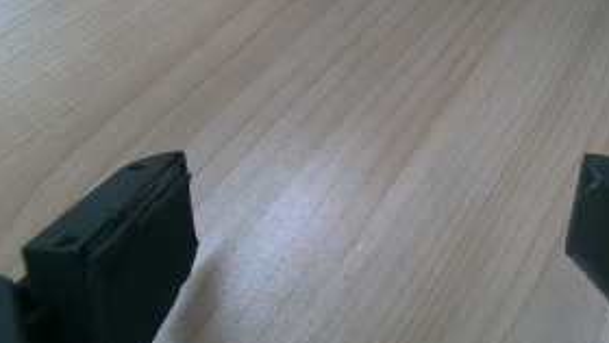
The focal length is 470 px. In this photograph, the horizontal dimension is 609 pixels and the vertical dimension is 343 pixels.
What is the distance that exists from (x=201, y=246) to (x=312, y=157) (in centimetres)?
3.9

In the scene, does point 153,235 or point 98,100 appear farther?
point 98,100

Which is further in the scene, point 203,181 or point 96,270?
point 203,181

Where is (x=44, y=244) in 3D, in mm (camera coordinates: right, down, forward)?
(-35, 10, 67)

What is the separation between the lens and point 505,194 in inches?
5.20

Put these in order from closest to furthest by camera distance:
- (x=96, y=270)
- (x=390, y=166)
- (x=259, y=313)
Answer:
(x=96, y=270) → (x=259, y=313) → (x=390, y=166)

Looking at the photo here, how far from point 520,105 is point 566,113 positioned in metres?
0.02

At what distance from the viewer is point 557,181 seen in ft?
0.44

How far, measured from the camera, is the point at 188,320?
0.11 meters

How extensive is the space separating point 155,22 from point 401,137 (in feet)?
0.28

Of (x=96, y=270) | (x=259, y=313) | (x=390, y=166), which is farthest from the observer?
(x=390, y=166)

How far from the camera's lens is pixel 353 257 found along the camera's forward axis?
122 mm

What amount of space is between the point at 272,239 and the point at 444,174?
5.3 centimetres

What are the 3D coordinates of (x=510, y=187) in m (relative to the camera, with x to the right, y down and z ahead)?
(0.060, 0.005, 0.133)

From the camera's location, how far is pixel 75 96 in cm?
14.3

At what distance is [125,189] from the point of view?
3.24 inches

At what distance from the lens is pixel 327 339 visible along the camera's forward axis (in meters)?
0.11

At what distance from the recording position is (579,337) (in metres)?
0.11

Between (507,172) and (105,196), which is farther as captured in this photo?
(507,172)

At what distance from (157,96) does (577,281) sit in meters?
0.13

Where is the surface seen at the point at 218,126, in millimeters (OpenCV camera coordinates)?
(-24, -13, 140)

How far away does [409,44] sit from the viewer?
158 millimetres

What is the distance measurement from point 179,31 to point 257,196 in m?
0.06
